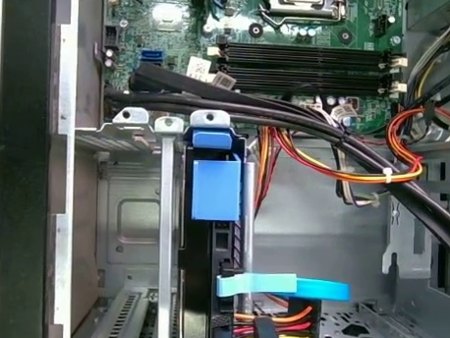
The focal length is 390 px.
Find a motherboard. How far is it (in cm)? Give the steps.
Pixel: (289, 16)
Edges: (104, 35), (402, 35)
Size in the image = 402 − 104 = 298 px
Real size ≈ 24.5 cm
Depth = focal length × real size ÷ size in the image = 390 × 24.5 ÷ 298 = 32.1 cm
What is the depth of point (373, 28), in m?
0.324
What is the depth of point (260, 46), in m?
0.309
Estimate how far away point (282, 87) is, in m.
0.308
